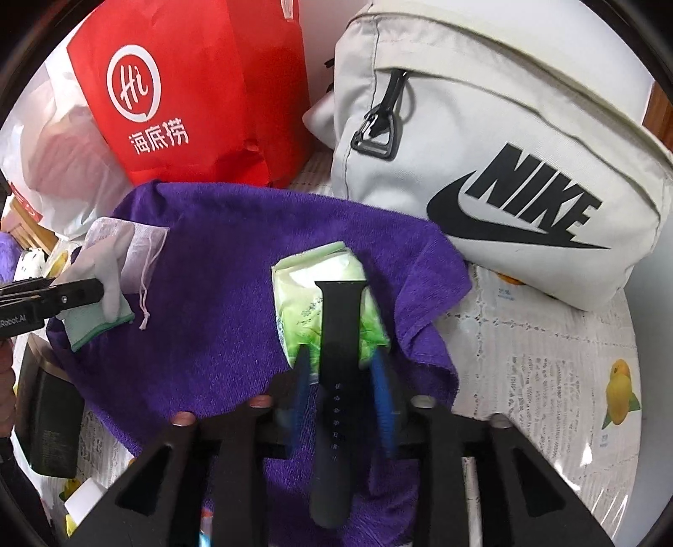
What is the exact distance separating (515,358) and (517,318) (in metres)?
0.032

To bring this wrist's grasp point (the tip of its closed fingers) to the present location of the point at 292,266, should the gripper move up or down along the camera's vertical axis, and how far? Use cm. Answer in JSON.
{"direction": "up", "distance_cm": 4.9}

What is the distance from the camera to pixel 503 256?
6.12 inches

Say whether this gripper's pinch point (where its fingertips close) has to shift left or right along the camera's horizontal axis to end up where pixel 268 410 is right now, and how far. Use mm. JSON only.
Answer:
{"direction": "left", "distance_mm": 25}

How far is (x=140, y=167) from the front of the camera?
0.675ft

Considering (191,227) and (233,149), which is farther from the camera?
(191,227)

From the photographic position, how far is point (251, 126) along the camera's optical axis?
6.29 inches

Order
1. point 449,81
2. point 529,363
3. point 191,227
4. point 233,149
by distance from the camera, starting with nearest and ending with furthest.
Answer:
point 449,81 → point 529,363 → point 233,149 → point 191,227

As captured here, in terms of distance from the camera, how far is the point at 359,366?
130mm

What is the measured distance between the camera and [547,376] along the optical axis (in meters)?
0.137

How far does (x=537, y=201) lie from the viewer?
0.119m

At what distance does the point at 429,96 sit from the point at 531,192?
8.5 cm

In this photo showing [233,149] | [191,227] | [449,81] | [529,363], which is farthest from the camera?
[191,227]

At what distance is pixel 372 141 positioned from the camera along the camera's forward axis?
0.150 meters

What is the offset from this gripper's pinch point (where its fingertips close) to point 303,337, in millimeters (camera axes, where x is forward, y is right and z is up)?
(10, -22, 8)

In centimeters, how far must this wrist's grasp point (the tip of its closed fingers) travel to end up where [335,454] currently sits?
5.1

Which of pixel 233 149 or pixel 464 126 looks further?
pixel 233 149

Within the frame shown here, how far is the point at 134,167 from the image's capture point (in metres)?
0.207

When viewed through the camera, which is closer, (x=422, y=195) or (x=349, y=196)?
(x=422, y=195)

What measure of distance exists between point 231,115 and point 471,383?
0.251m

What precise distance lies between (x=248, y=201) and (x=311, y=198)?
2.23 inches

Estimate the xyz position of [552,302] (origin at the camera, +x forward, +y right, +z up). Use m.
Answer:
(0.168, 0.181, -0.014)

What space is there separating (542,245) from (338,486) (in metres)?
0.185

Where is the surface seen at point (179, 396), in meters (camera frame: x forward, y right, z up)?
(0.139, -0.111, -0.075)

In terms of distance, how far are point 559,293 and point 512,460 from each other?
0.177 m

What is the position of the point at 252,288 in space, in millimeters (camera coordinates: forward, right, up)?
(179, -65, -2)

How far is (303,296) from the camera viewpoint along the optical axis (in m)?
0.148
